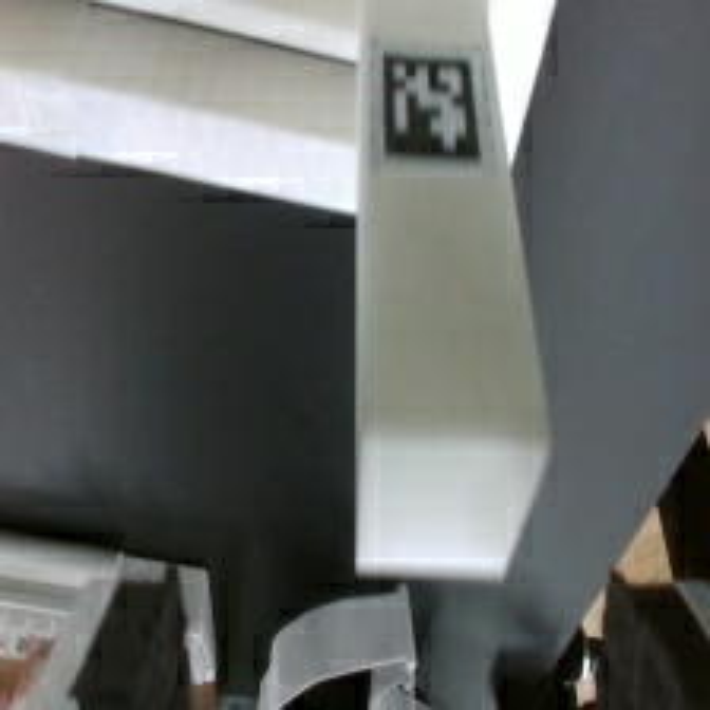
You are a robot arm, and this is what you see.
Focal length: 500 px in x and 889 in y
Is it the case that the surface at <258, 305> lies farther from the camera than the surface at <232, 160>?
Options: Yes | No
Yes

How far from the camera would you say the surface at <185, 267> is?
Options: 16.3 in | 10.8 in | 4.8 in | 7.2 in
10.8 in

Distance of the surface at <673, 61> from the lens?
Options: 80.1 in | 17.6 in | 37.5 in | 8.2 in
8.2 in

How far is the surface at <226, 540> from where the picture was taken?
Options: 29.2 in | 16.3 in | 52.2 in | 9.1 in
16.3 in

